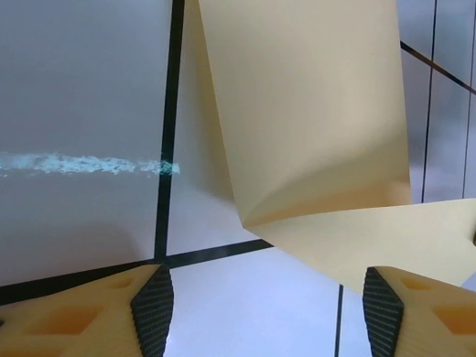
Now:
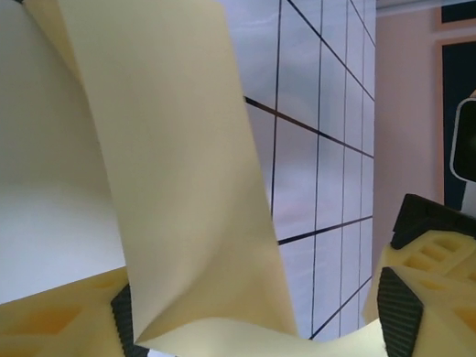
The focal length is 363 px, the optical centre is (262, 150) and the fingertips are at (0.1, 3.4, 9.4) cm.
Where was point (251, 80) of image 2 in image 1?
[409, 27]
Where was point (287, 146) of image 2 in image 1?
[441, 102]
